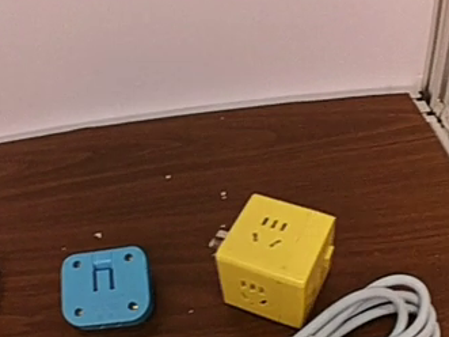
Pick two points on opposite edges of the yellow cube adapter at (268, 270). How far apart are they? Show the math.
True size ≈ 7.6 cm
Edges: (255, 312), (291, 204)
Apparent size = √((291 - 255)² + (312 - 204)²) = 114 px
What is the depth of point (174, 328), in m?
0.31
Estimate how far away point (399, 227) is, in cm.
35.8
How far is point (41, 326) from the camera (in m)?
0.31
